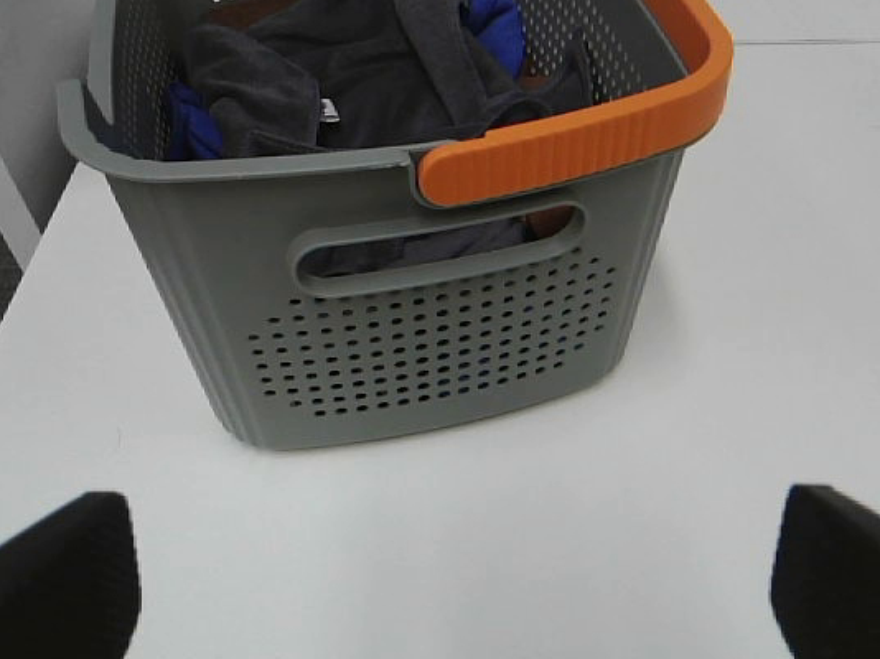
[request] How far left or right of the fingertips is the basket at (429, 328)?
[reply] left: 0.9 cm
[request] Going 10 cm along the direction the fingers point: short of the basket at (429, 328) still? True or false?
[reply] true
